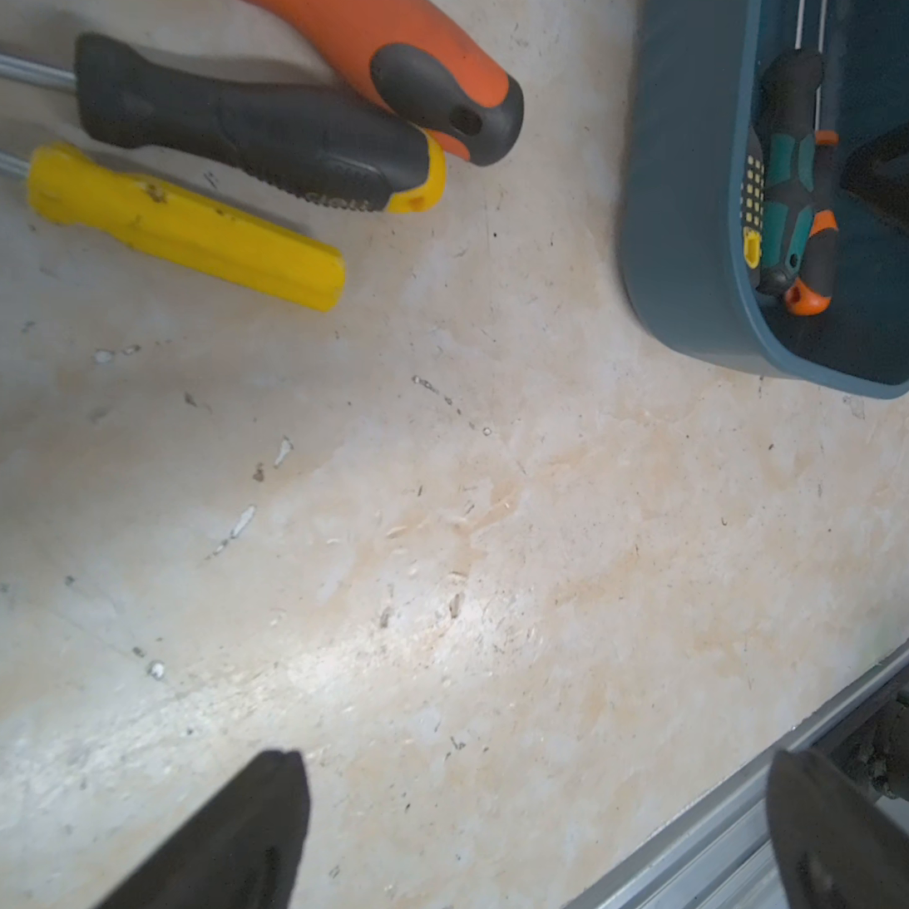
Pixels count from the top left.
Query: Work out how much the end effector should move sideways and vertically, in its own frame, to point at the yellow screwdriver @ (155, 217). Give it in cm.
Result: 8.4 cm to the left, 7.4 cm up
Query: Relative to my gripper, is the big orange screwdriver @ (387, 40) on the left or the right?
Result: left
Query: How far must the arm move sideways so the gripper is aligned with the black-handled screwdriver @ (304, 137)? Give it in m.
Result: 0.053 m to the left
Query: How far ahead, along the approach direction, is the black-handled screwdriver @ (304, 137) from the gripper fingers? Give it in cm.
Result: ~9.4 cm
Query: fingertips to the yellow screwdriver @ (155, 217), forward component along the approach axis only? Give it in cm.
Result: ~7.6 cm
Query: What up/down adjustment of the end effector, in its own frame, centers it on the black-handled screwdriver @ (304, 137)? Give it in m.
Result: 0.089 m up
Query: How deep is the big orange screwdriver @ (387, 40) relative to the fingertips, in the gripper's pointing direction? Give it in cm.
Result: ~11.2 cm
